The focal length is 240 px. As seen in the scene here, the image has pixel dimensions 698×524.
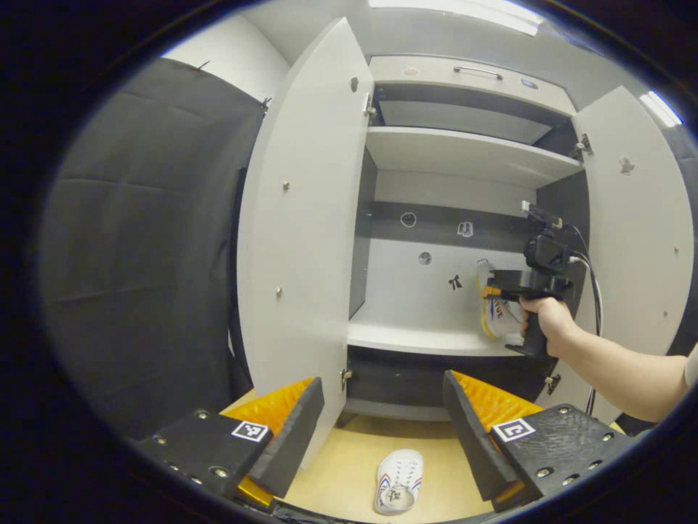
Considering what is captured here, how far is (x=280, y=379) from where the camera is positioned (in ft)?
0.67

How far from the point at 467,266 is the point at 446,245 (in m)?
0.09

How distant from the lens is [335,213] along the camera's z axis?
310 millimetres

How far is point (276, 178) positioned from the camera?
0.570 ft

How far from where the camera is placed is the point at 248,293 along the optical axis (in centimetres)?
16.4

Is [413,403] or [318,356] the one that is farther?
[413,403]

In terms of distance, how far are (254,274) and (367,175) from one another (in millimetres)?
431

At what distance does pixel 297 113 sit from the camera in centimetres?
17.1

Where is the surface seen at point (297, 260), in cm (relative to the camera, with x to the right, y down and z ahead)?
(-5.2, -0.1, 23.1)

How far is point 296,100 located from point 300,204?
4.67 inches

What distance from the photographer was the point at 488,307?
0.39 meters

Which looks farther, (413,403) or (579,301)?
(413,403)

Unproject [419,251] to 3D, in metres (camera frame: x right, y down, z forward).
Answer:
(0.188, -0.032, 0.598)

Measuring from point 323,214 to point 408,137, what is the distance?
27.3 cm

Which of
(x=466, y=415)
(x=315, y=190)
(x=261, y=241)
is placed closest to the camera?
(x=466, y=415)

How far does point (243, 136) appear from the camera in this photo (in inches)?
30.67

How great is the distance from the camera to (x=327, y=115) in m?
0.23
